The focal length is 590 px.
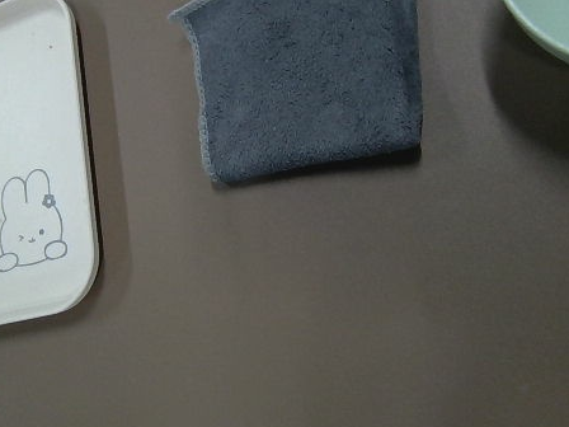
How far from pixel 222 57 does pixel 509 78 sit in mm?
161

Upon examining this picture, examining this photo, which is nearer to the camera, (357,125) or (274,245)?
(357,125)

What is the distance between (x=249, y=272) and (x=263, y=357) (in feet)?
0.157

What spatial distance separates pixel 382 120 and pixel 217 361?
162mm

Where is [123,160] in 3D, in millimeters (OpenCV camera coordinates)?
(-102, -33, 374)

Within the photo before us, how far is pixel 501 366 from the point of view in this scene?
0.915 ft

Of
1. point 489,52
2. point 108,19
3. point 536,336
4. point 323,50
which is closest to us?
point 536,336

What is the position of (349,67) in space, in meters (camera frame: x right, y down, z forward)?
(0.035, -0.078, 0.316)

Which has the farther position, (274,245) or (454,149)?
(274,245)

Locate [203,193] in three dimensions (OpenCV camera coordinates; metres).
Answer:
(-0.048, -0.012, 0.350)

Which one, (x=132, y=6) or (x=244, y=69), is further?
(x=132, y=6)

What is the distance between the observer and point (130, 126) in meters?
0.376

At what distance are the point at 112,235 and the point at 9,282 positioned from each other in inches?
3.37

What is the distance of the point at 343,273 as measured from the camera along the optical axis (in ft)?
1.027

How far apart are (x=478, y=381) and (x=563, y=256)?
72 mm

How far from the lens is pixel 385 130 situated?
0.298 m

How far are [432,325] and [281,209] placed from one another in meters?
0.103

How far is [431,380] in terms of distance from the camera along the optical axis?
290 mm

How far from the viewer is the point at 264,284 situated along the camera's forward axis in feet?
1.078

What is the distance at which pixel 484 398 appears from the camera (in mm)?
280

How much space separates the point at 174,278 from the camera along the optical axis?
35.0 centimetres

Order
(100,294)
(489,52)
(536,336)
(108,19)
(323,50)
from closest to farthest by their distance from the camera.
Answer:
1. (536,336)
2. (489,52)
3. (323,50)
4. (100,294)
5. (108,19)

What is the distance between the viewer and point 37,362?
0.379 meters
